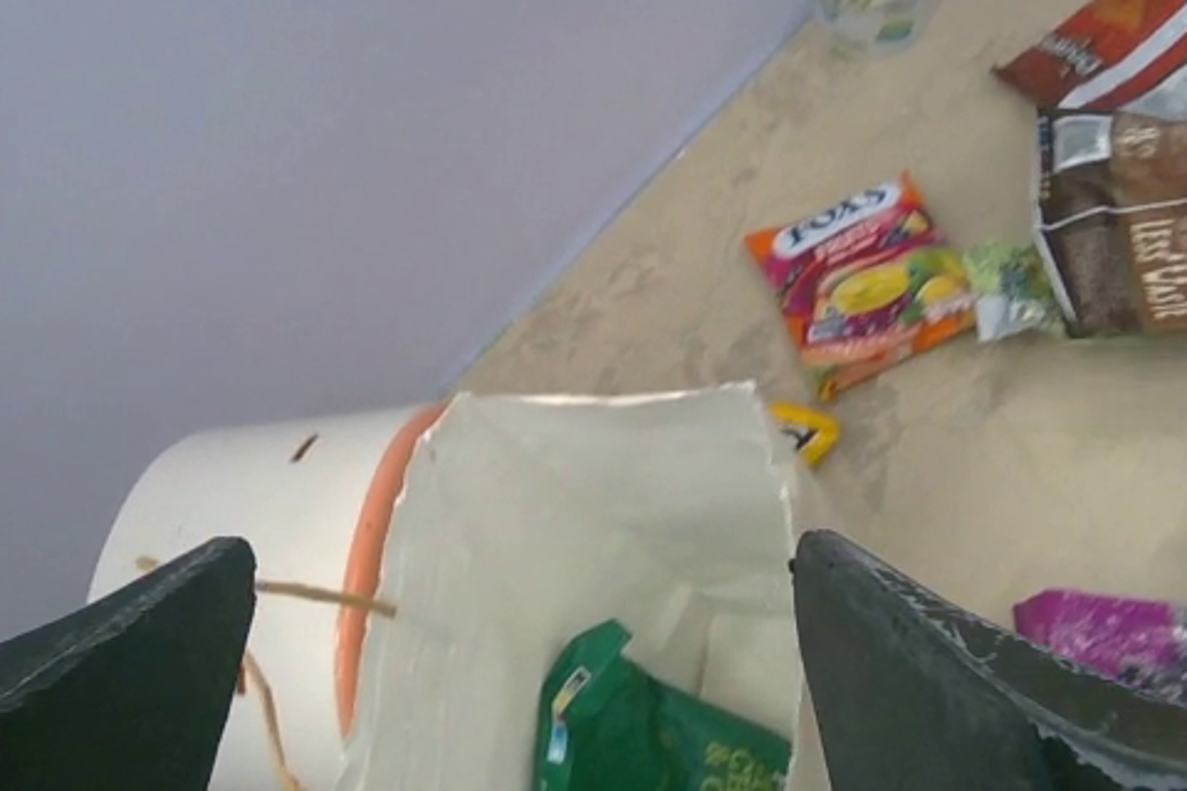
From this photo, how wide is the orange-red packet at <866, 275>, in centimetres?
11.8 centimetres
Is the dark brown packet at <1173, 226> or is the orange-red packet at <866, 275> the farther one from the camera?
the orange-red packet
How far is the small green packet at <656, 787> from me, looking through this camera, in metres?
0.482 metres
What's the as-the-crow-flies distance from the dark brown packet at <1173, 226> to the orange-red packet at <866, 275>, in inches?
7.2 inches
